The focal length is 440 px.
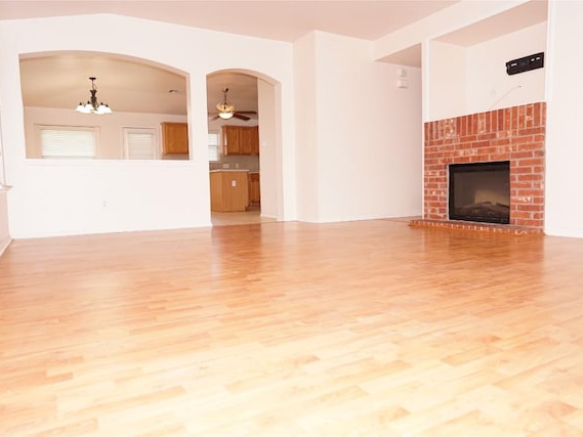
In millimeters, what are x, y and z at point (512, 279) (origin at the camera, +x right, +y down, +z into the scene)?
(1163, 323, 2338)

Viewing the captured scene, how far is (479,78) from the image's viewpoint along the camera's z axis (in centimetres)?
582

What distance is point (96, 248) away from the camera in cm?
386

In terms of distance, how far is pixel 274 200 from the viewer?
23.3 feet

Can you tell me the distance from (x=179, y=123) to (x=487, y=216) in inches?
308

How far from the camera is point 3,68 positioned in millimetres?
4673

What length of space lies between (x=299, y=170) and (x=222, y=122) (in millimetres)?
5100

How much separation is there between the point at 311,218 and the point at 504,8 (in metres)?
3.26

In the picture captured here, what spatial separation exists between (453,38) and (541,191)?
227 centimetres

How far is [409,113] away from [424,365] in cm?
595

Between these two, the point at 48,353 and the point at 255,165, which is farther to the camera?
the point at 255,165

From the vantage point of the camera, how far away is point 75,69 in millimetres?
6914

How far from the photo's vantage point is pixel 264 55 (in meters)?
6.06

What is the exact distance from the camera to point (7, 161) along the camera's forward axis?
4732mm

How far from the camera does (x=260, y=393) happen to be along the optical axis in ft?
3.67

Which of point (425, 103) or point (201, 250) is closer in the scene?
point (201, 250)

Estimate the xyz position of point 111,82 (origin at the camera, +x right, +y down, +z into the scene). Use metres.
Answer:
(-3.17, -2.39, 7.79)

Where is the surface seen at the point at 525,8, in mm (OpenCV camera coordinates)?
(2381, -2141, 4535)

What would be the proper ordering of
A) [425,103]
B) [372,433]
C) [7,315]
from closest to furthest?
[372,433] < [7,315] < [425,103]

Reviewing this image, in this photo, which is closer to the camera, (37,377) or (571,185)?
(37,377)

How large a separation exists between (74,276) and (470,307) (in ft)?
7.15

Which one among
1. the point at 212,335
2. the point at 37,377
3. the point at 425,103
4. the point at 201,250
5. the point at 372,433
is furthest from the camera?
the point at 425,103

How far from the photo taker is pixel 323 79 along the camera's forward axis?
589 centimetres
